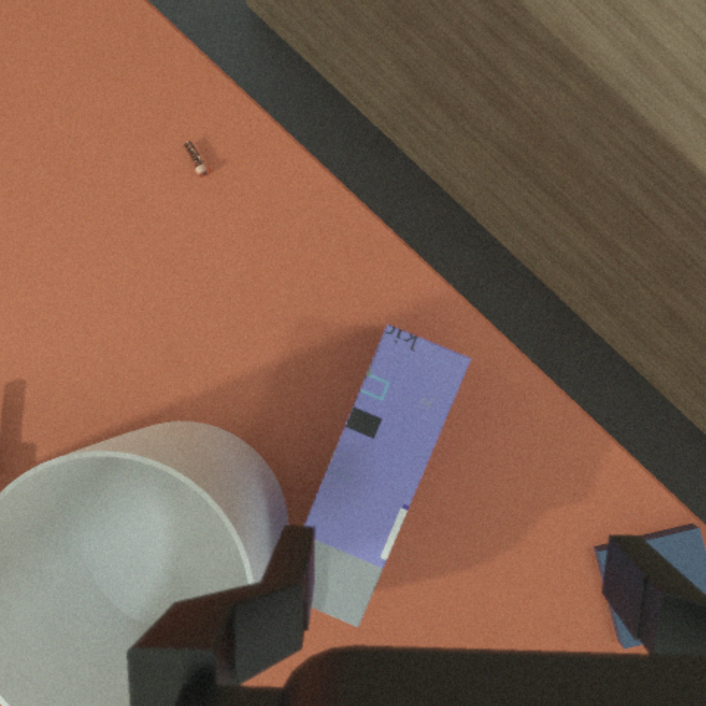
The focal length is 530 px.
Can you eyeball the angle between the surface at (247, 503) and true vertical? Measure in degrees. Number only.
1

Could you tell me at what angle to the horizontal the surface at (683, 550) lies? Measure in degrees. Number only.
0

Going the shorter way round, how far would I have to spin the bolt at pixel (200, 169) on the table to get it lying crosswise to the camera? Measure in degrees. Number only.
61

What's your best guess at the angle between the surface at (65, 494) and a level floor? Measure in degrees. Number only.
89

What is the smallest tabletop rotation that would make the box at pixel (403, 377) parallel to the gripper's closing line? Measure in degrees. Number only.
69

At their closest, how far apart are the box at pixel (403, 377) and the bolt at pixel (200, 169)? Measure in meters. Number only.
0.146

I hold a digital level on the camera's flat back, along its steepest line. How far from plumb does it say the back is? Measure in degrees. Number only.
87

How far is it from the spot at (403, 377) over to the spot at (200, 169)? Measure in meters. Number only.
0.186

